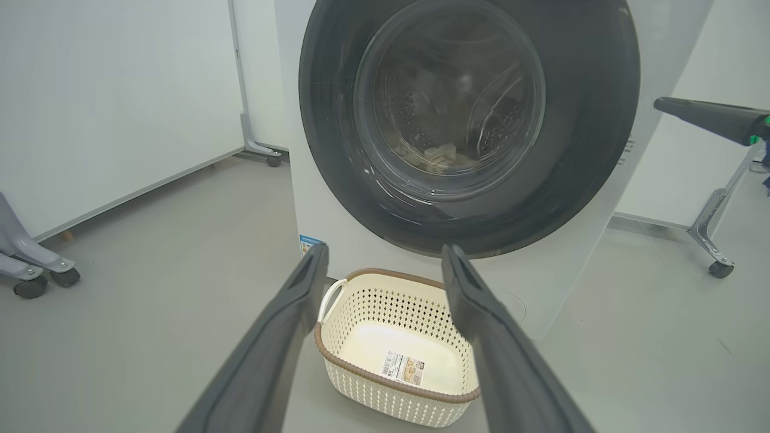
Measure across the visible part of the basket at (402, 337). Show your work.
Physical span: about 24.1 cm
Edges: (384, 413), (418, 277)
Apparent span = sqrt((418 - 384)^2 + (413 - 277)^2) = 140 px
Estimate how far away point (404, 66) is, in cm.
48.1
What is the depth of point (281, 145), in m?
1.474
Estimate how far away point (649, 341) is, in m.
0.653
